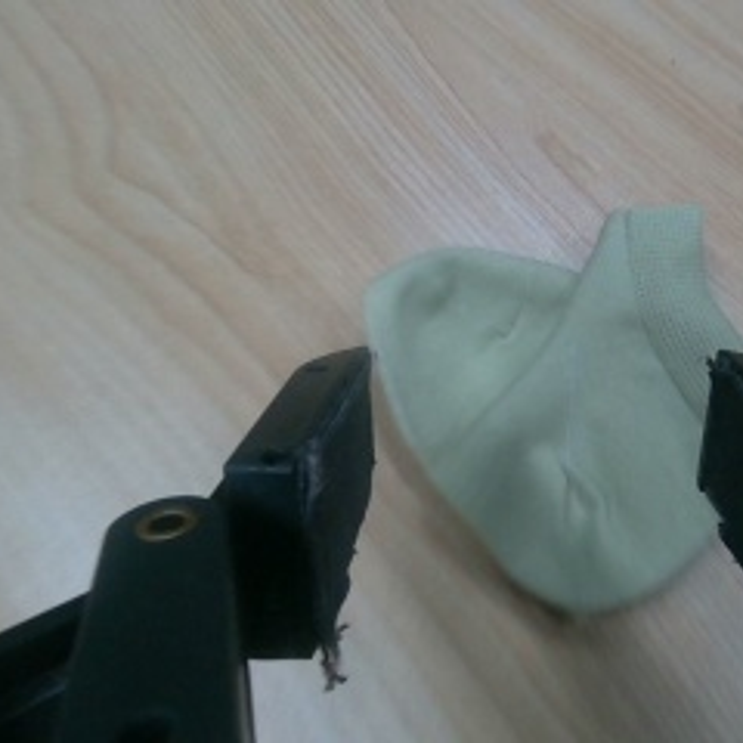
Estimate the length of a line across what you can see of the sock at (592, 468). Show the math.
Actual span ≈ 8.1 cm
Edge pixels: (532, 261), (632, 603)
Apparent span = √((632 - 532)² + (603 - 261)²) = 356 px
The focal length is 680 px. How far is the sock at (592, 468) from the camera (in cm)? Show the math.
Distance from the camera = focal length × actual span / apparent span = 680 × 8.1 / 356 = 15.5 cm
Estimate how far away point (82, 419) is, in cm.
16.8
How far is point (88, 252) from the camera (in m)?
0.187
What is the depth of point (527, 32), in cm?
21.8
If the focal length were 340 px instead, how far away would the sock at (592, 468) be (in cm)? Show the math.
Distance from the camera = focal length × actual span / apparent span = 340 × 8.1 / 356 = 7.7 cm
